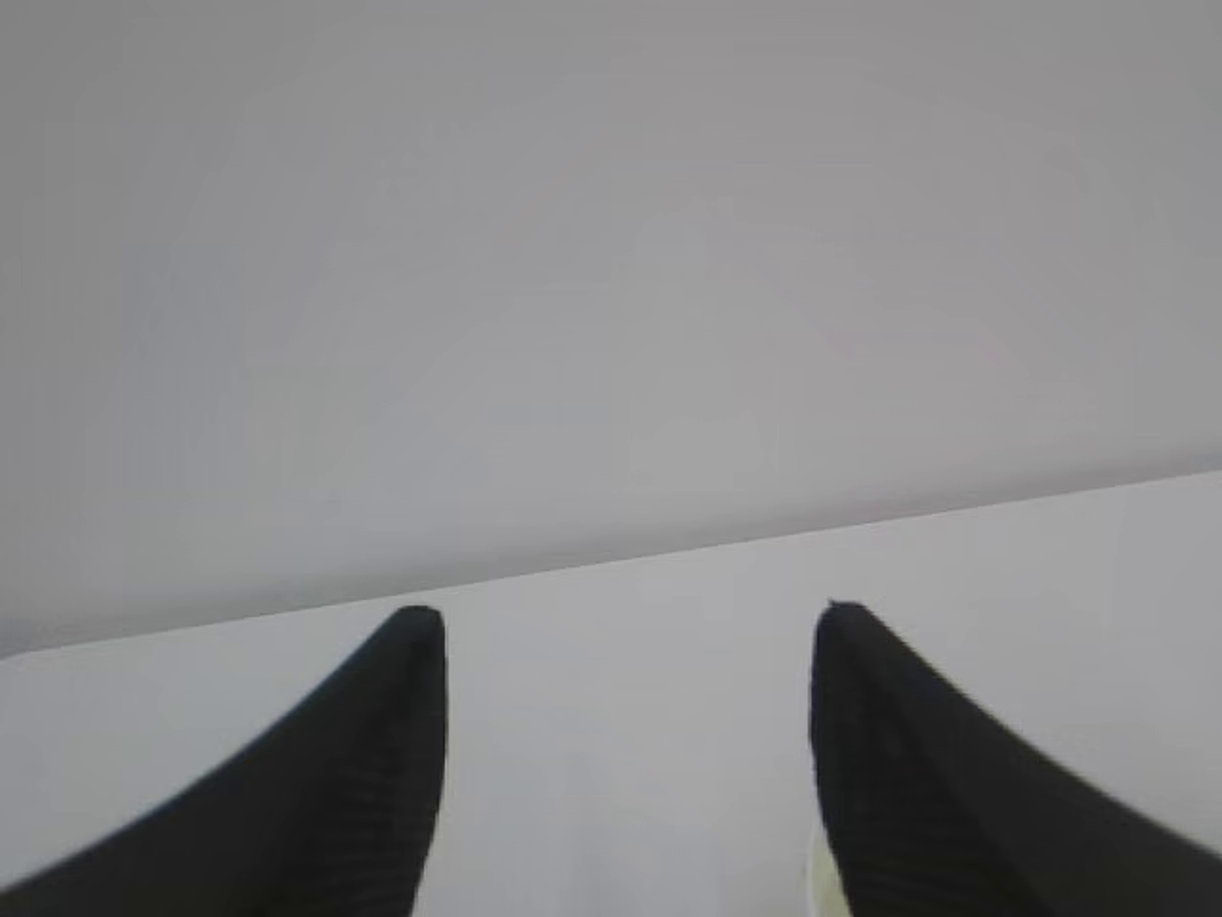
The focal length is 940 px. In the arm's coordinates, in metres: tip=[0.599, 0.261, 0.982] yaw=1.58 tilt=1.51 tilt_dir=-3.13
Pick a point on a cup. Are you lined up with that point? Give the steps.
Cup: pixel (820, 885)
Spot straight below the gripper: below the image
Error right in the image ≈ 0.047 m
Error up in the image ≈ 0.091 m
Image right, in the arm's axes = (cos(yaw), sin(yaw)) = (cos(1.58), sin(1.58)) = (-0.009, 1.000)
Image up, in the arm's axes = (-sin(yaw), cos(yaw)) = (-1.000, -0.009)
Move = error right × image right + error up × image up = 0.047 × (-0.009, 1.000) + 0.091 × (-1.000, -0.009) = (-0.091, 0.046) m
Target = tip + move = (0.599, 0.261) + (-0.091, 0.046) = (0.508, 0.307) m
Length of the move = √((-0.091)² + 0.046²) = 0.102 m
Lined up (within 0.02 m)? 0.102 ≥ 0.02, so no
